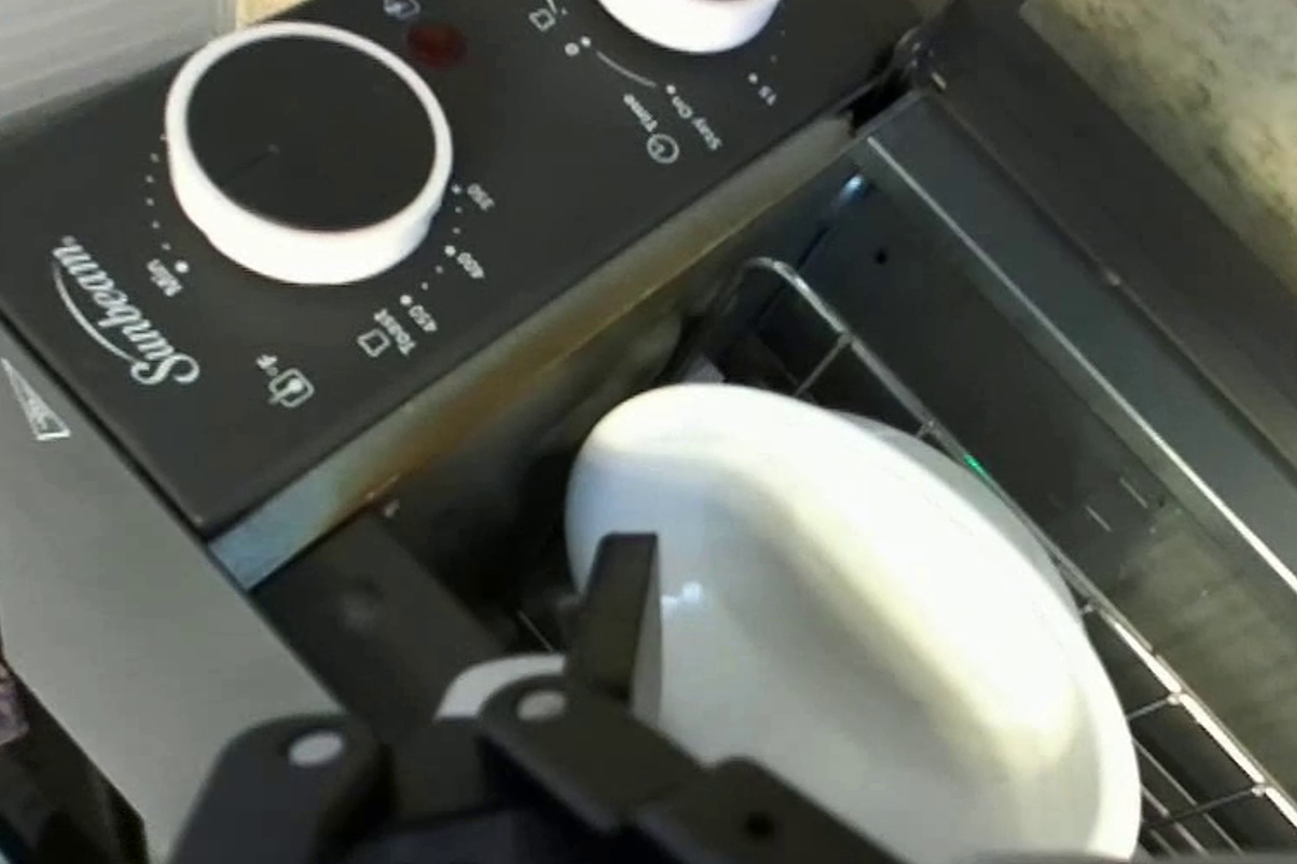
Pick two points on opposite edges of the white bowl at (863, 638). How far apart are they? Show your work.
Actual size ~ 12.9 cm
Edges: (570, 479), (1136, 764)
Apparent size = sqrt((1136 - 570)**2 + (764 - 479)**2) = 634 px
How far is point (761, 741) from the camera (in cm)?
30.1
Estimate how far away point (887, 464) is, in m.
0.213
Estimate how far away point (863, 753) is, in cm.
29.9
